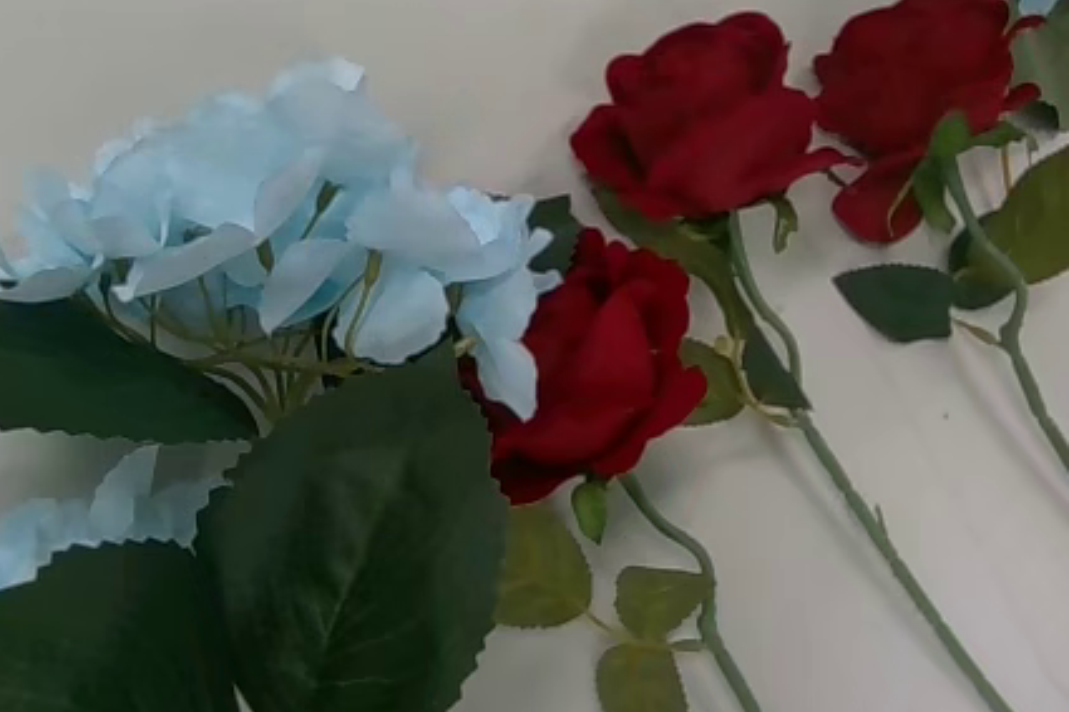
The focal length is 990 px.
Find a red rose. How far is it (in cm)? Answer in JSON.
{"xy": [609, 363], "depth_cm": 29.0}
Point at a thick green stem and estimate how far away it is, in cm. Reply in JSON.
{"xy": [1012, 335], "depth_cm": 40.0}
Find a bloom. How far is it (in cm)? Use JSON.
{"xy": [886, 84], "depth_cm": 37.4}
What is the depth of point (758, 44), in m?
0.330
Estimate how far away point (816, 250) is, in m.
0.403
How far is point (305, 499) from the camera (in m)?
0.246
